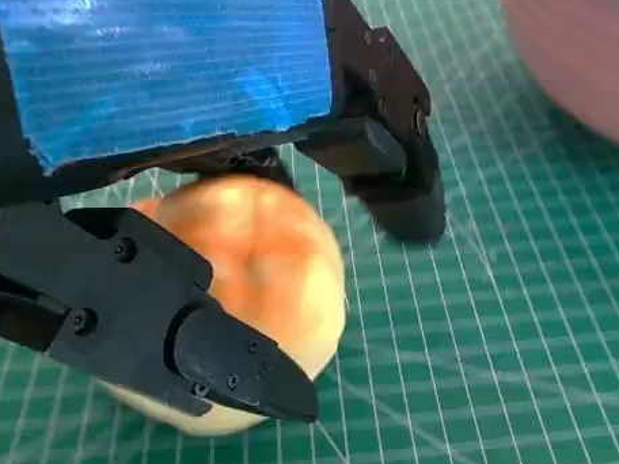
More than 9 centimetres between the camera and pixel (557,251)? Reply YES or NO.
YES.
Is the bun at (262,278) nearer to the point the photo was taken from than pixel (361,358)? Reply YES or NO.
YES.
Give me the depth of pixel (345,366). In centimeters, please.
16.4 centimetres.
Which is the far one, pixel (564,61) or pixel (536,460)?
Pixel (564,61).
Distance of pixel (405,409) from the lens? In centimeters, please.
15.5 centimetres.
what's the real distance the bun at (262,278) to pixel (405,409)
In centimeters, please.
6.2 centimetres.
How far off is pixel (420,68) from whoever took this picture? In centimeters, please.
25.4 centimetres.
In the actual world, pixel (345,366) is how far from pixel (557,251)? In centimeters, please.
8.7 centimetres.
